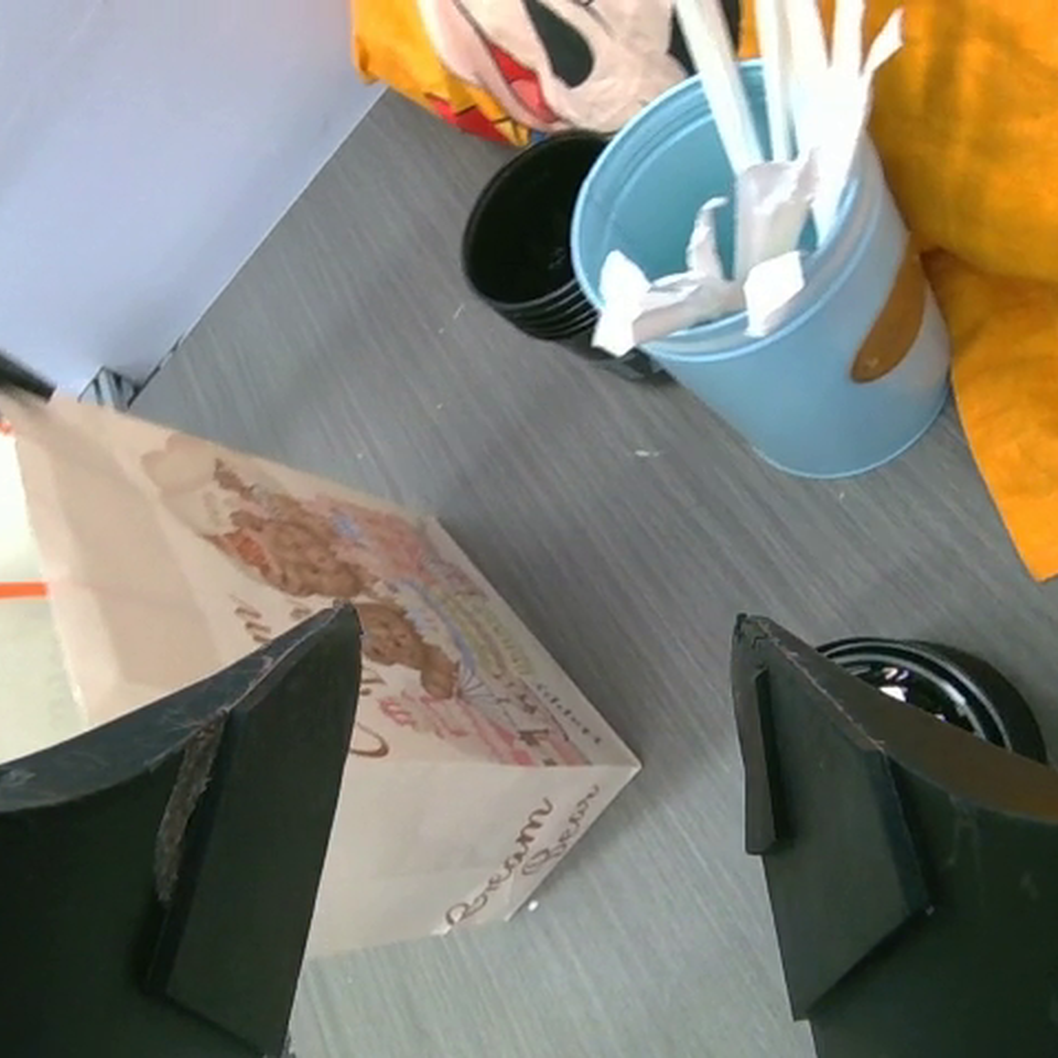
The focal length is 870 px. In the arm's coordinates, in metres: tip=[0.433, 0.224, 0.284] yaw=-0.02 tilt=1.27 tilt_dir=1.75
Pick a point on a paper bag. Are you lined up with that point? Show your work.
Paper bag: pixel (179, 549)
Going straight down, the gripper lands at: (876, 750)
Offset right in the picture ≈ -0.185 m
Offset up in the picture ≈ 0.059 m
Picture right, in the arm's axes = (cos(yaw), sin(yaw)) = (cos(-0.02), sin(-0.02)) = (1.000, -0.020)
Picture up, in the arm's axes = (-sin(yaw), cos(yaw)) = (0.020, 1.000)
Move = offset right × picture right + offset up × picture up = -0.185 × (1.000, -0.020) + 0.059 × (0.020, 1.000) = (-0.184, 0.063) m
Target = tip + move = (0.433, 0.224) + (-0.184, 0.063) = (0.249, 0.287) m
Distance to move = √((-0.184)² + 0.063²) = 0.194 m
Lined up (within 0.02 m)? 0.194 ≥ 0.02, so no
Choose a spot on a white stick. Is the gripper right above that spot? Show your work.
White stick: pixel (737, 137)
Going straight down, the gripper lands at: (876, 750)
Offset right in the picture ≈ 0.006 m, ignoring height (the point only appears left of the landing spot because of the viewpoint)
Offset up in the picture ≈ 0.202 m
Picture right, in the arm's axes = (cos(yaw), sin(yaw)) = (cos(-0.02), sin(-0.02)) = (1.000, -0.020)
Picture up, in the arm's axes = (-sin(yaw), cos(yaw)) = (0.020, 1.000)
Move = offset right × picture right + offset up × picture up = 0.006 × (1.000, -0.020) + 0.202 × (0.020, 1.000) = (0.010, 0.202) m
Target = tip + move = (0.433, 0.224) + (0.010, 0.202) = (0.443, 0.426) m
Distance to move = √(0.010² + 0.202²) = 0.202 m
Lined up (within 0.02 m)? 0.202 ≥ 0.02, so no
